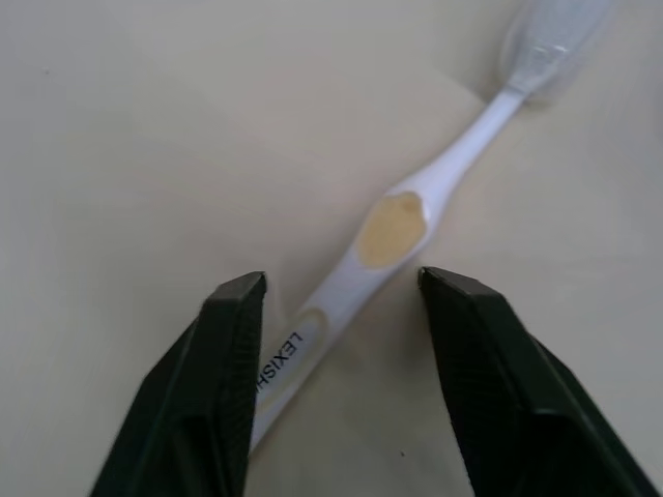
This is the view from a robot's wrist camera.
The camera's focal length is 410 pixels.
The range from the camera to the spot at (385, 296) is 10cm.
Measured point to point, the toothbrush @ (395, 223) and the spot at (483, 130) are 4cm apart.
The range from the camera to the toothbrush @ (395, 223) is 10cm.
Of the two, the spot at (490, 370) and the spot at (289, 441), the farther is the spot at (289, 441).
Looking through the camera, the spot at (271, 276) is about 11cm away.
